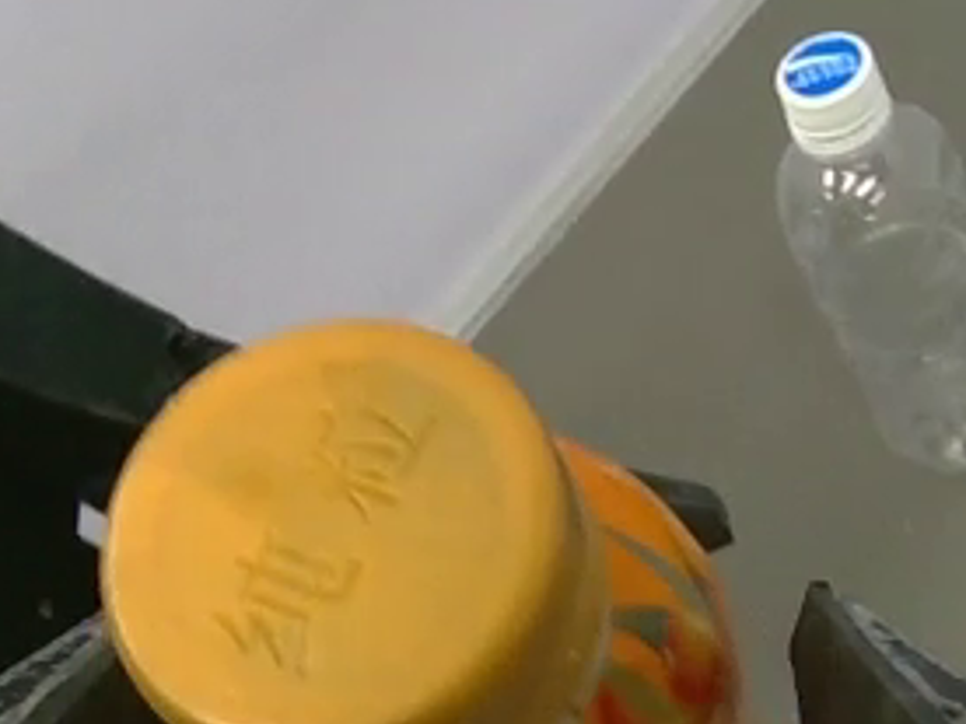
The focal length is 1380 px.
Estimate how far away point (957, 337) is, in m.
0.49
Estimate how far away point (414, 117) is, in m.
0.73
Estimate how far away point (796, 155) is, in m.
0.45
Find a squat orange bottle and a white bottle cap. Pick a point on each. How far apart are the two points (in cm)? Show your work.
Squat orange bottle: at (432, 641), depth: about 10.4 cm
White bottle cap: at (834, 99), depth: about 41.3 cm
Gap in the image plane: about 15.3 cm
Depth gap = 41.3 - 10.4 = 30.9 cm
Total distance = sqrt(gap in the image plane^2 + depth gap^2) = sqrt(15.3^2 + 30.9^2) = 34.5 cm
